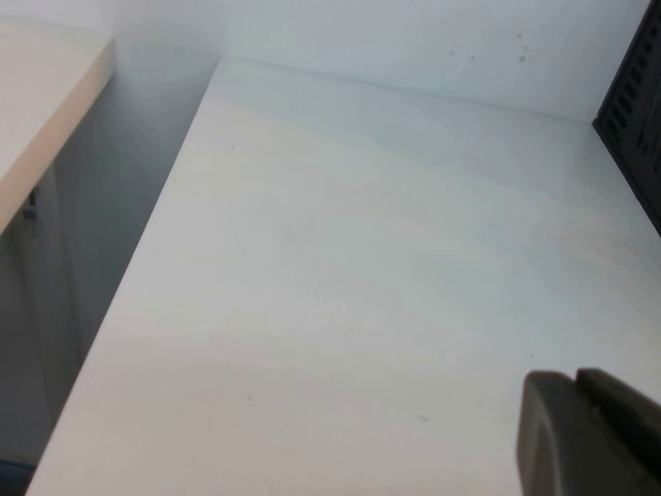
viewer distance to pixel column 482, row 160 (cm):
52.8
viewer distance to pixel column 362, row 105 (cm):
57.1
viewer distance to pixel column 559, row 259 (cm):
43.5
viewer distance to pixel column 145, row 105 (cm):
64.5
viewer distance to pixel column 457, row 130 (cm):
56.4
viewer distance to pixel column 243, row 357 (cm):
31.9
